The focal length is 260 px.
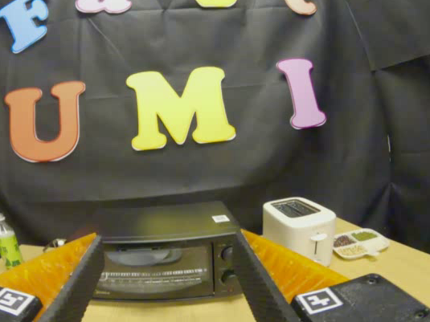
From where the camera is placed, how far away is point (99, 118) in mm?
807

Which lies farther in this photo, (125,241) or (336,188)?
(336,188)

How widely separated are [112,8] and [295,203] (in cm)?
102.6

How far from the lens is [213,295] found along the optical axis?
46.1cm

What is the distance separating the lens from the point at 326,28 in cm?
95.2

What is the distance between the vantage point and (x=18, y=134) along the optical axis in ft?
2.374

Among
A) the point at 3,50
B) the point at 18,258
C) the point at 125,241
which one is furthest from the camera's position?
the point at 3,50

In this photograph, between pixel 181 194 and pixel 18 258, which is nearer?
pixel 18 258

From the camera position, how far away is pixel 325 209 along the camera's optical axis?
55.8 centimetres

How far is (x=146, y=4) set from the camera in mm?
844

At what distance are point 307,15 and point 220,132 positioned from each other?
2.496 feet

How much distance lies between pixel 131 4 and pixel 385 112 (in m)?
1.202

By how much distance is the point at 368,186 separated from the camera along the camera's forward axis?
984 millimetres

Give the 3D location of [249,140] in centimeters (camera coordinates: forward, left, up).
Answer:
(90.0, -12.0, 8.1)

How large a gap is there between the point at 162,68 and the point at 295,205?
2.223 ft

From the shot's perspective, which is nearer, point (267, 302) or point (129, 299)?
point (267, 302)

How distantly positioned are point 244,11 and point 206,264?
1052 millimetres

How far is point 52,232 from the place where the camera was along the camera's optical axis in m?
0.746

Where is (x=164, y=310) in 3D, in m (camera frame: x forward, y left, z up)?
(0.444, 0.085, -0.350)

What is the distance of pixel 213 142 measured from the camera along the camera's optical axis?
2.896 feet

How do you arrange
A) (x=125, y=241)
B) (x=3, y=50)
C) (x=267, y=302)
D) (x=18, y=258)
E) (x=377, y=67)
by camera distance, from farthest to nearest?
(x=377, y=67) → (x=3, y=50) → (x=18, y=258) → (x=125, y=241) → (x=267, y=302)

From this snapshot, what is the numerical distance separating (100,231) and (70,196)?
1.285 ft

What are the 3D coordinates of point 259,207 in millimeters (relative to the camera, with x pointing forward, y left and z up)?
(901, -158, -183)
